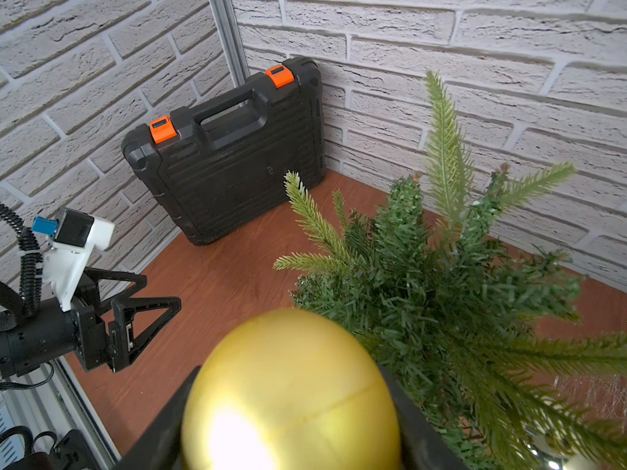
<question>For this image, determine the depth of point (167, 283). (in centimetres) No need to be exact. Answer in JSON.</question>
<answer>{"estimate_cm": 57}</answer>
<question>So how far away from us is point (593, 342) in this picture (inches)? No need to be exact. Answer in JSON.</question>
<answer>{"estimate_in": 6}</answer>
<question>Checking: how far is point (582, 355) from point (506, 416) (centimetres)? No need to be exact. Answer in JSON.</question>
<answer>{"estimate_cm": 5}</answer>
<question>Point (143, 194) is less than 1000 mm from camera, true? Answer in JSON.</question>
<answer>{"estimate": true}</answer>
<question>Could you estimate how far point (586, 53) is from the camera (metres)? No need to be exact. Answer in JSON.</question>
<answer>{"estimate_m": 0.35}</answer>
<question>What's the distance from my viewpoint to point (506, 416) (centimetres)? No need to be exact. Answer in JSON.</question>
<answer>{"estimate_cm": 18}</answer>
